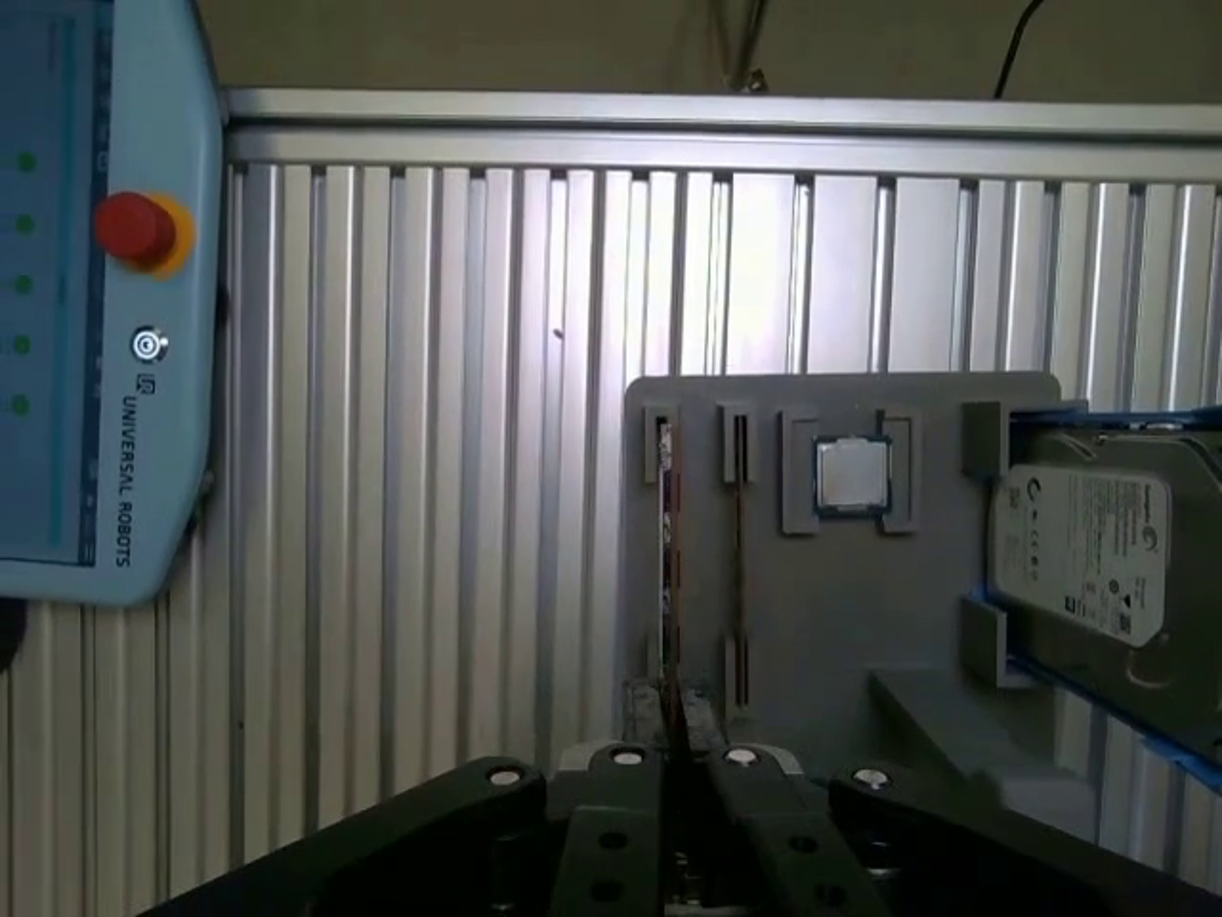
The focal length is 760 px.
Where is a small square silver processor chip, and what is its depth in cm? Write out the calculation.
Position in the image: (850, 463)
Edges: (851, 438), (851, 514)
Size in pixels = 514 - 438 = 76 px
True size: about 3.6 cm
Distance = focal length * true size / size in pixels = 760 * 3.6 / 76 = 36.0 cm
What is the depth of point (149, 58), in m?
0.328
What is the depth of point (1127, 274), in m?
0.358
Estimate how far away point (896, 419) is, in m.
0.349
